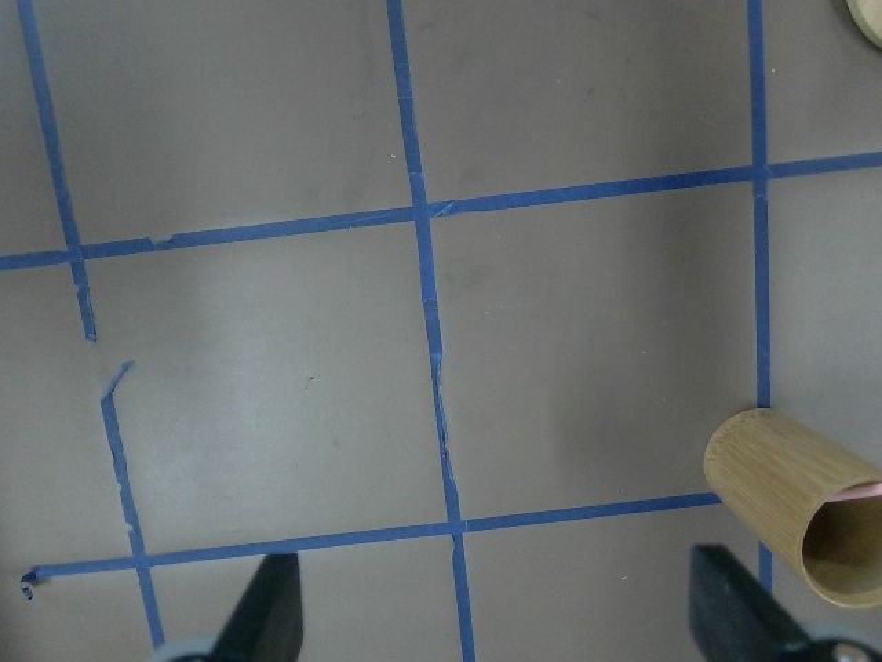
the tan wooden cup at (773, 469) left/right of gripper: Right
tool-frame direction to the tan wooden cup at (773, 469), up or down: Down
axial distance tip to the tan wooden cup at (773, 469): 23.7 centimeters
